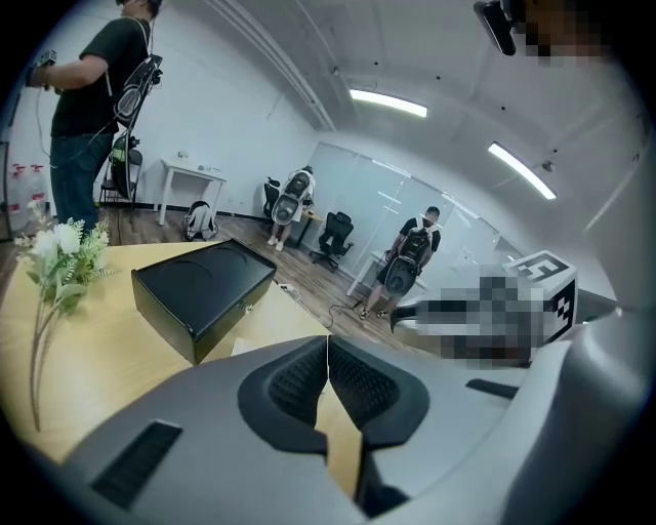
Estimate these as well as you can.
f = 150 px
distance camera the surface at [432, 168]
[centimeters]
257.2cm from the camera.

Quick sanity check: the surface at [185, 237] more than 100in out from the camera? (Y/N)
N

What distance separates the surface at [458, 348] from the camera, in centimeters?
Approximately 10.4cm.

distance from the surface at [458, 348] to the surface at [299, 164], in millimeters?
About 4331mm, straight-line.

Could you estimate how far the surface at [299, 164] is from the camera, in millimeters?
I'd say 3560mm.

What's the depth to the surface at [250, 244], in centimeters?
The depth is 228.8cm.

